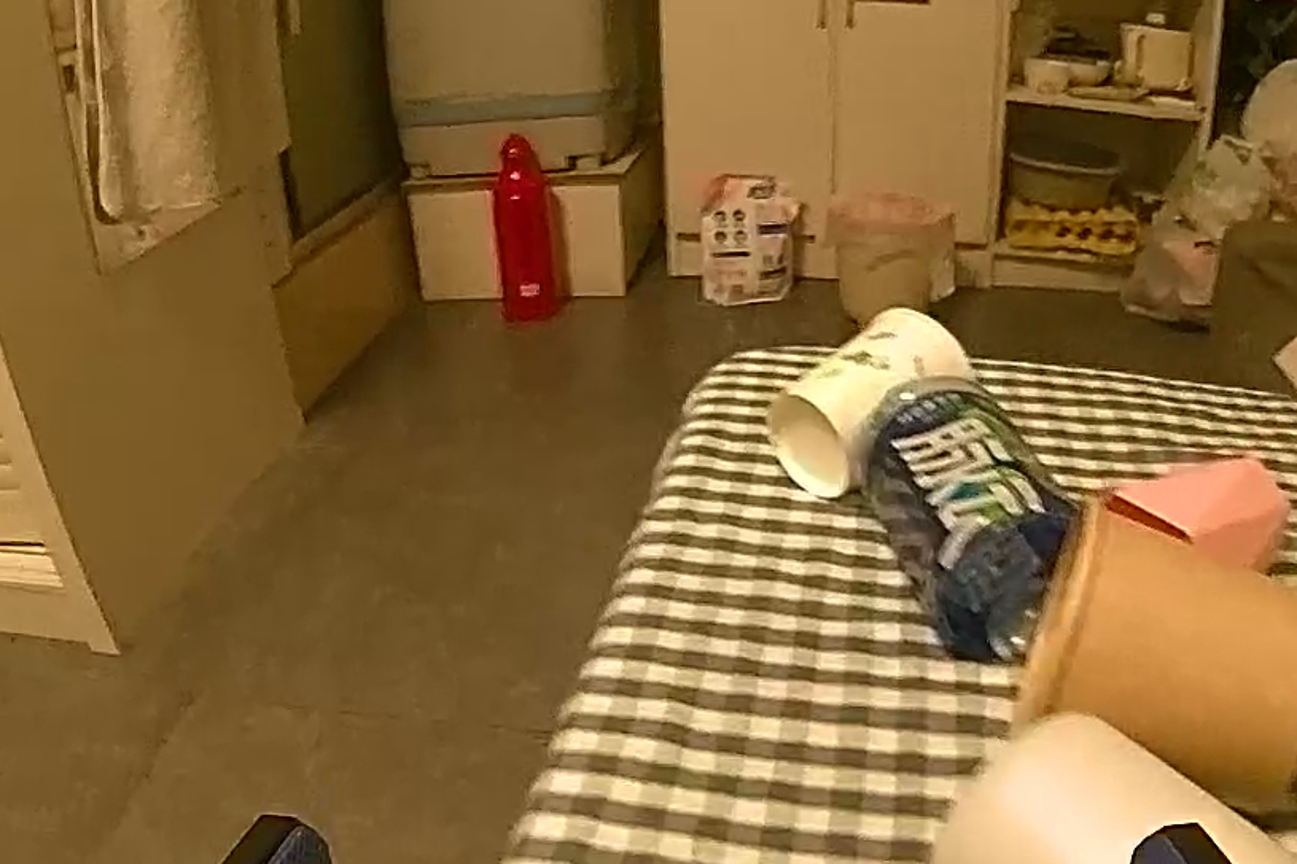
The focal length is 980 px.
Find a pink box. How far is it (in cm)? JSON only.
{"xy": [1226, 506], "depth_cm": 34.5}
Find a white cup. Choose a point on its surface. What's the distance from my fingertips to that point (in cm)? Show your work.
Where the fingertips would meet: pixel (725, 806), depth ≈ 13.1 cm
White cup: pixel (820, 420), depth ≈ 44.2 cm
Forward = object depth − fingertip depth = 44.2 − 13.1 = 31.1 cm
Right of the fingertips ≈ 4.3 cm
Down from the fingertips ≈ -9.4 cm
Straight-line distance = √(forward² + right² + down²) = √(31.1² + 4.3² + (-9.4)²) = 32.8 cm
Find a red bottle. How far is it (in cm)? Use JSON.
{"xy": [519, 198], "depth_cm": 184.7}
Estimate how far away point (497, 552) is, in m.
1.313
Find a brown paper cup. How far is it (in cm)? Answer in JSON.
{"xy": [1200, 657], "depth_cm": 25.8}
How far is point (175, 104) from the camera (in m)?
1.035
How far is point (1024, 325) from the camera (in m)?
1.894
